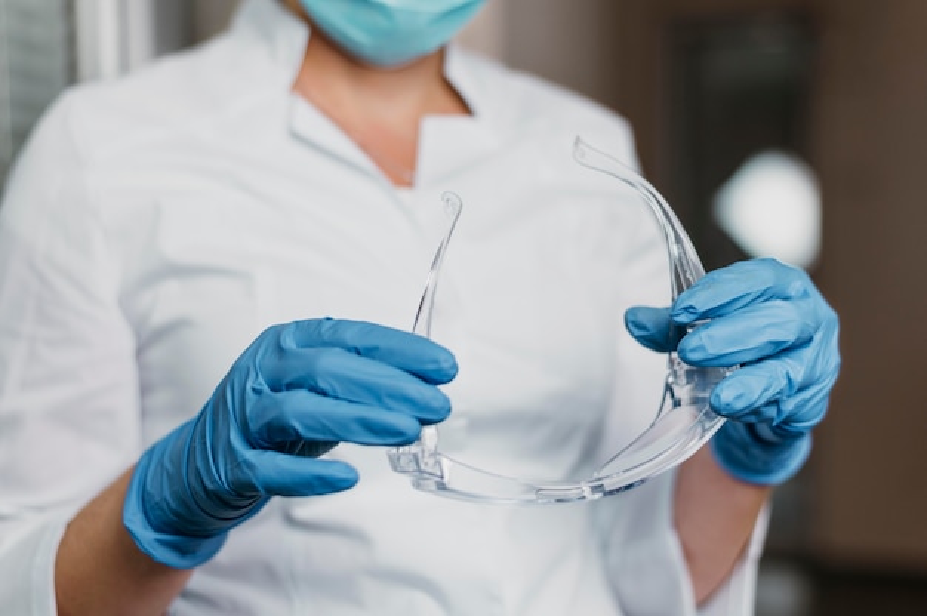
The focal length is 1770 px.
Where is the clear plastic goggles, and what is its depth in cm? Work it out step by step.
Pixel: (636, 455)
Edges: (490, 499), (695, 253)
Apparent size = sqrt((695 - 490)^2 + (499 - 253)^2) = 320 px
Actual size: about 17.0 cm
Depth = focal length * actual size / apparent size = 1770 * 17.0 / 320 = 94.0 cm
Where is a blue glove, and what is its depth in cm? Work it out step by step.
Pixel: (283, 430)
Edges: (129, 527), (428, 341)
Apparent size = sqrt((428 - 129)^2 + (527 - 341)^2) = 352 px
Actual size: about 17.5 cm
Depth = focal length * actual size / apparent size = 1770 * 17.5 / 352 = 88.0 cm
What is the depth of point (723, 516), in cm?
108.0
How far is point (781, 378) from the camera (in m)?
0.930
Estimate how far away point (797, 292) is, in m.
0.961
